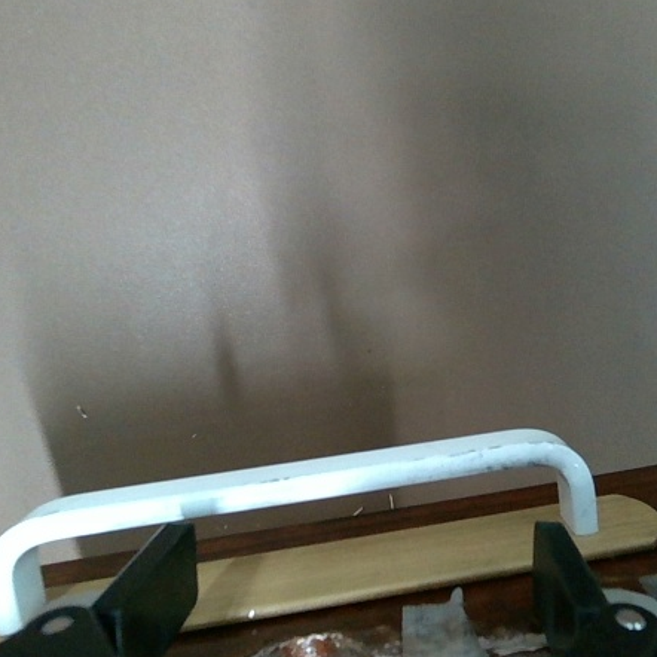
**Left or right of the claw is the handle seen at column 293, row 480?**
left

